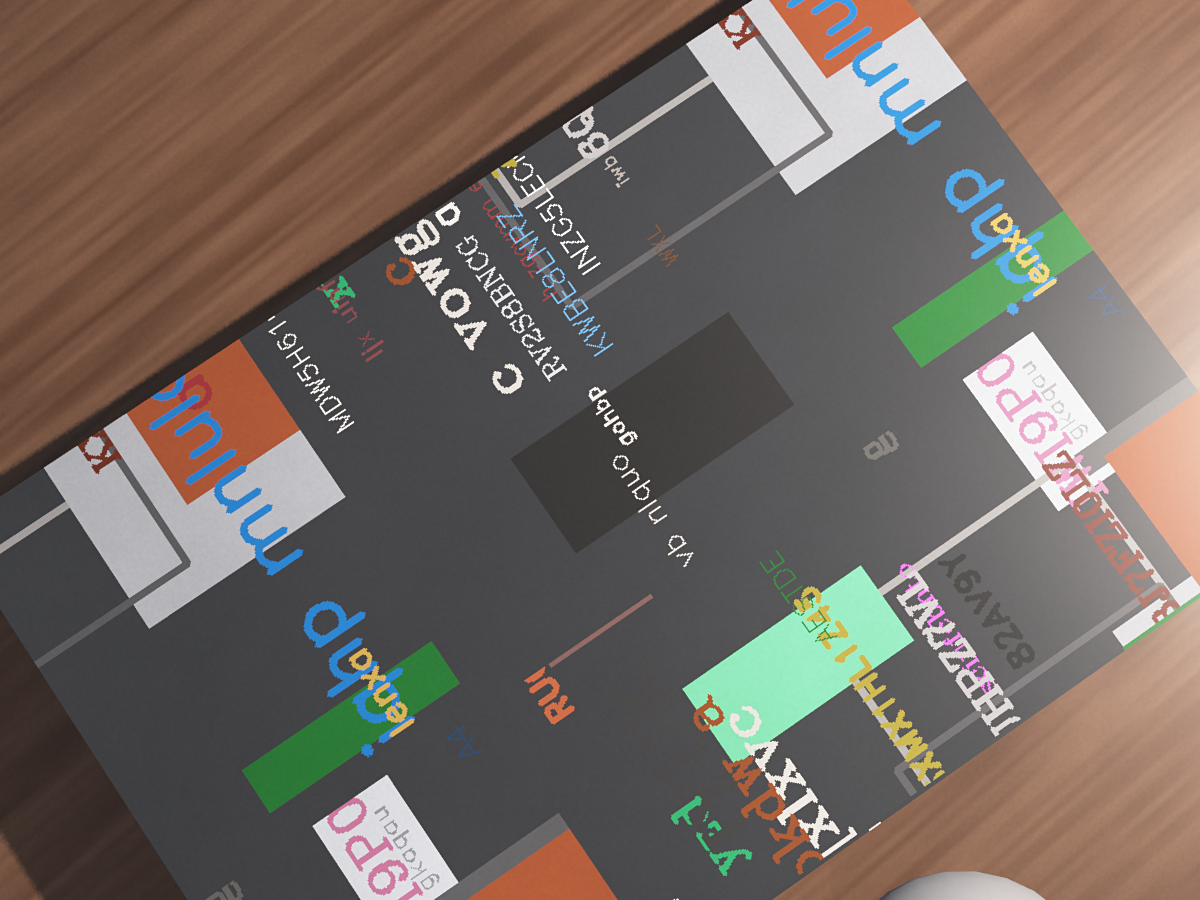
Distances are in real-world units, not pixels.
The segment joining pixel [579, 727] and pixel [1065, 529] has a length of 11cm.
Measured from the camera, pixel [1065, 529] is 49cm away.
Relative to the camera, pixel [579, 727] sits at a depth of 49cm.
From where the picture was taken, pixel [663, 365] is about 50cm away.
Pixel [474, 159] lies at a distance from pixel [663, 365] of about 8cm.
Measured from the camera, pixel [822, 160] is 51cm away.
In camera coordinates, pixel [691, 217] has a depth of 51cm.
